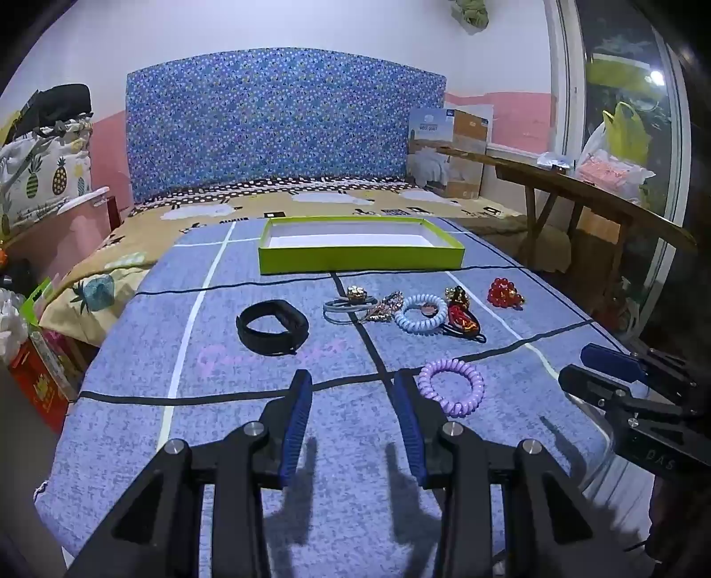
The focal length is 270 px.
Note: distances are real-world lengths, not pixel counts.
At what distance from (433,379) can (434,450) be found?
13.1 centimetres

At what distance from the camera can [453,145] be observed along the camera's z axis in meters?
1.182

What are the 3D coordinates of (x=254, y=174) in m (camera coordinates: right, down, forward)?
(-0.537, -0.724, 1.324)

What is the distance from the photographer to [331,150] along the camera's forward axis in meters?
1.398

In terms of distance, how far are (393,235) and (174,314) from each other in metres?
0.376

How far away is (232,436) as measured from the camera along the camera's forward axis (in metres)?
0.070

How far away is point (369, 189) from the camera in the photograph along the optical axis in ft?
4.450

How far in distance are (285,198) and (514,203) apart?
1205 millimetres

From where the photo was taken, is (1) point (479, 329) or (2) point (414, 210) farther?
(2) point (414, 210)

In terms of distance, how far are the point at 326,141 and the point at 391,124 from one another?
17.12 inches

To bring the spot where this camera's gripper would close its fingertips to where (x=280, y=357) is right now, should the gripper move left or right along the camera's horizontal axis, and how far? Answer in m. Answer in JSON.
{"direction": "left", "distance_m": 0.055}

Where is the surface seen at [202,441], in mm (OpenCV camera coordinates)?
(-91, 83, 134)

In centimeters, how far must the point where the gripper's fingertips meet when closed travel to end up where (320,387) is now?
6.0

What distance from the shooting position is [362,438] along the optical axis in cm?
15.0

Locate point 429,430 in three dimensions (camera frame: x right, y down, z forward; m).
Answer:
(0.025, 0.040, 0.078)

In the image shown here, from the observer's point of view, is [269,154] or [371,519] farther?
[269,154]

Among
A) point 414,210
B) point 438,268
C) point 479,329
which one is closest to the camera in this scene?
point 479,329

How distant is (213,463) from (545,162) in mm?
1150

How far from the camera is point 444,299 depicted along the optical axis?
0.980 feet

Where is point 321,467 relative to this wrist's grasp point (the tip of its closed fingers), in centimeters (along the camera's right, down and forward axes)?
(-1.6, 5.4, 0.0)

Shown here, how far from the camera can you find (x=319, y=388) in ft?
0.593

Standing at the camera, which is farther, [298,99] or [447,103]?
[447,103]

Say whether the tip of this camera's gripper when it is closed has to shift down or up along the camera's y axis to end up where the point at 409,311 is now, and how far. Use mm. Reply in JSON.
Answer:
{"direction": "up", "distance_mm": 29}

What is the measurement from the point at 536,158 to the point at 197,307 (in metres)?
1.590

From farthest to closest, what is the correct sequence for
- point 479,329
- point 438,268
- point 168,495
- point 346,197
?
point 346,197, point 438,268, point 479,329, point 168,495

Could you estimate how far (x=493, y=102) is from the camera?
46.04 inches

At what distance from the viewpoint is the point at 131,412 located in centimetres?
13.6
